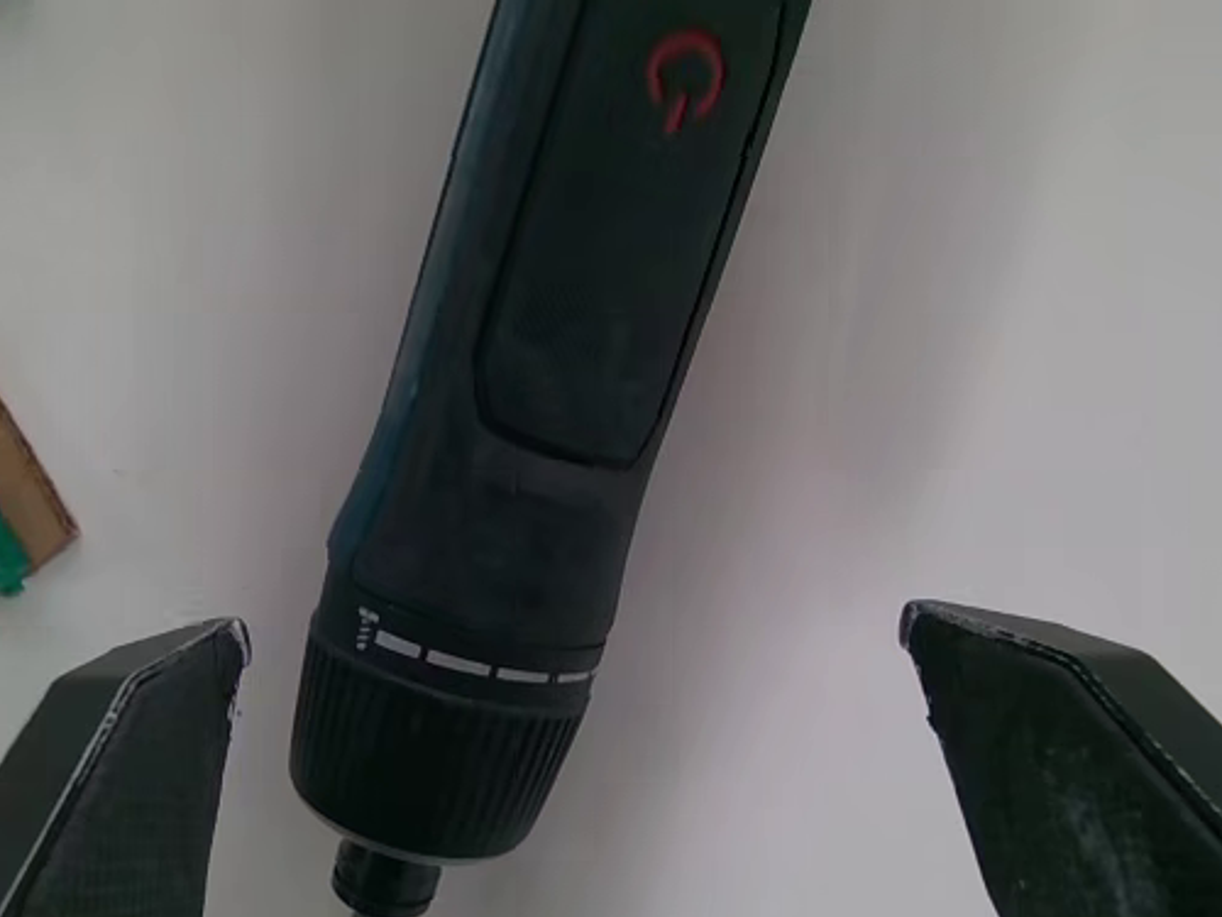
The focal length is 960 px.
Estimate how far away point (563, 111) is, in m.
0.102
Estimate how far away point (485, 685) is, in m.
0.117
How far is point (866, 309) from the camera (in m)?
0.133
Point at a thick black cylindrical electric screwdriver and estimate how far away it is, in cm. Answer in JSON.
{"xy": [617, 121], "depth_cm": 10.3}
